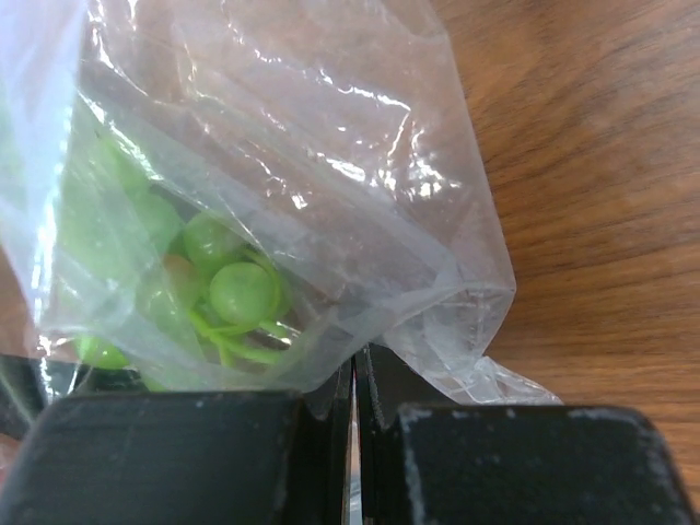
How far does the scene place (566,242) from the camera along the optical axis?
107 mm

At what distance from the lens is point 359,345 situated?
0.110 meters

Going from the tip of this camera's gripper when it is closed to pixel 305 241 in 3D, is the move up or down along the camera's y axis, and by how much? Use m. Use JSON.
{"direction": "up", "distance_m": 0.026}

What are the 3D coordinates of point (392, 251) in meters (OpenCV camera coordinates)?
(0.010, -0.005, 0.128)

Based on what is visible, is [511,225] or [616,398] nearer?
[511,225]

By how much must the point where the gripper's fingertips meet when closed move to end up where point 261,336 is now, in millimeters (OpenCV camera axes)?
(-32, 5, 1)

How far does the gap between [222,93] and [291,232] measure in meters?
0.043

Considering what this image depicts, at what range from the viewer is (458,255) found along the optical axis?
0.401 ft

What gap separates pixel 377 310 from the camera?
0.137m

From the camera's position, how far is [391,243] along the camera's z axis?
126 mm

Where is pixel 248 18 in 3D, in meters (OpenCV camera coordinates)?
(-0.027, -0.061, 0.104)

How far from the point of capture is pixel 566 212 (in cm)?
10.2

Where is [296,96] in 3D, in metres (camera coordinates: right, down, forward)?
(-0.016, -0.045, 0.111)

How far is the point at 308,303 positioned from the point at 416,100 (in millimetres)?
72

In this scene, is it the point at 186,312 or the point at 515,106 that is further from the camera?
the point at 186,312

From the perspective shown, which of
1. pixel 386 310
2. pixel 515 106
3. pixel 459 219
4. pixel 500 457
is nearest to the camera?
pixel 500 457

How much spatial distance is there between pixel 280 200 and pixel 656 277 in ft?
0.331

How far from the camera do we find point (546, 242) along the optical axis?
0.356 ft

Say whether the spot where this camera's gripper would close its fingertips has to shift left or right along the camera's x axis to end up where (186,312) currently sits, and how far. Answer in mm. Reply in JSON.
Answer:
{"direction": "left", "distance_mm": 56}

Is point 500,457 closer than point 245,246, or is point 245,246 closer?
point 500,457

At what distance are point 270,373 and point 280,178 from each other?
7.2 cm

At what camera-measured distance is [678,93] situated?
0.081 metres

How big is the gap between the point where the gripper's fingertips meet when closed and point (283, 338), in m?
0.025

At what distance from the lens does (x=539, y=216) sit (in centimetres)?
10.5

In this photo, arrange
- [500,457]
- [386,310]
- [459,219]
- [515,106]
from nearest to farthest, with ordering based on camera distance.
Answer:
[500,457], [515,106], [459,219], [386,310]

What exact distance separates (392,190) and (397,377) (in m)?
0.052
